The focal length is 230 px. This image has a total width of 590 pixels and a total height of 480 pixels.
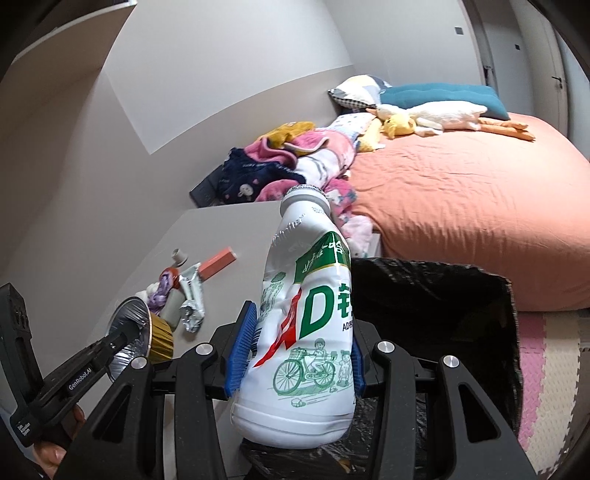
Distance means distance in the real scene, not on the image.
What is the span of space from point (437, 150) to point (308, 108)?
2.631 feet

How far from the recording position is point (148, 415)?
0.04 m

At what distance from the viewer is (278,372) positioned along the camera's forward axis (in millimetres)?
75

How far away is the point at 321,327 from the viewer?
0.08m

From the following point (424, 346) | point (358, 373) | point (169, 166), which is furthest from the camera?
point (169, 166)

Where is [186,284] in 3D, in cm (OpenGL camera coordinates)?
(-18.1, -6.1, -33.9)

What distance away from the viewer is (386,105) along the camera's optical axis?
4.182 ft

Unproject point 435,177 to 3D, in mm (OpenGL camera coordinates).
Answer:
(572, 287, -770)

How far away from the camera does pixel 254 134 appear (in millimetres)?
878

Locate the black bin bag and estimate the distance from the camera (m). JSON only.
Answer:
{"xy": [435, 295], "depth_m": 0.321}

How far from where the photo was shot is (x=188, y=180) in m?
0.66

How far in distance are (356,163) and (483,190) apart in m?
0.64

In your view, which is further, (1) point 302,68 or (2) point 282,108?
(1) point 302,68

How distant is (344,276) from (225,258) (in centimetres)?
29.8

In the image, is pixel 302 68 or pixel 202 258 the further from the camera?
pixel 302 68

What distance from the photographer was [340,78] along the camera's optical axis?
163.0 cm

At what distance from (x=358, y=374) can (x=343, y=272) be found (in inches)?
1.62

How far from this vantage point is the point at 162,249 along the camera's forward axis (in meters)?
0.53
